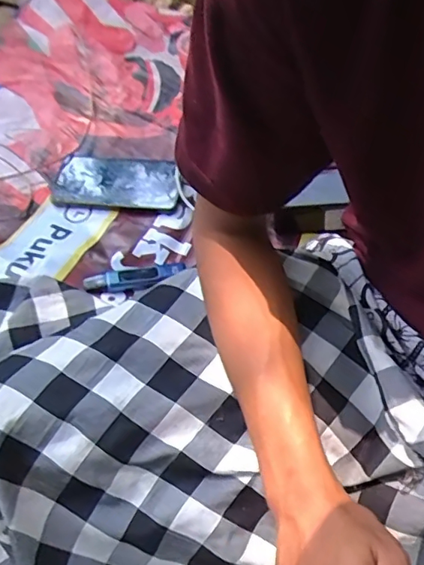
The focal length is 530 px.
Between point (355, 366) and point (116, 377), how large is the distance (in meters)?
0.20

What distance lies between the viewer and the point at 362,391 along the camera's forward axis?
17.29 inches

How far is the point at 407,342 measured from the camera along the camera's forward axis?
0.42 m

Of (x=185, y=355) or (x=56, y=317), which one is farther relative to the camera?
(x=56, y=317)

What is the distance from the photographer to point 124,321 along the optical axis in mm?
454

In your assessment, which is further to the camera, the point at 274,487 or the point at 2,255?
the point at 2,255

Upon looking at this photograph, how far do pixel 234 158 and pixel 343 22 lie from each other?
122 mm

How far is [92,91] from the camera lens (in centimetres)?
80.6

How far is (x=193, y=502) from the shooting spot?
0.40m

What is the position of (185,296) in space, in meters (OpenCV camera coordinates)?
(-0.023, 0.012, 0.468)

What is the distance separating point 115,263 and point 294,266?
24.7 centimetres

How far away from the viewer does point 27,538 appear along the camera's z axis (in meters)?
0.39

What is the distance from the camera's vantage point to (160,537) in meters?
0.40

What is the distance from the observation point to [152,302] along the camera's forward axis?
0.47 m

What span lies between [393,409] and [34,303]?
386 millimetres

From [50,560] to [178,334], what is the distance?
197mm

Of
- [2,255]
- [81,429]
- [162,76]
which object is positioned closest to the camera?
[81,429]

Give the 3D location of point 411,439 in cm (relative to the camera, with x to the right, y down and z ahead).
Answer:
(14.6, 11.5, 38.2)

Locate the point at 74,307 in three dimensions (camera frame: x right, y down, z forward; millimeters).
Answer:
(-150, 28, 588)

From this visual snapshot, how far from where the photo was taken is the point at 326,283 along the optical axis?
46.7 cm

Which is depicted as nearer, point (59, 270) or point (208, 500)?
point (208, 500)

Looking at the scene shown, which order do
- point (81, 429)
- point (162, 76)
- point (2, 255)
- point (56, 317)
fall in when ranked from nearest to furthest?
point (81, 429), point (56, 317), point (2, 255), point (162, 76)

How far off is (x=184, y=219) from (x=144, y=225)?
5.0 cm
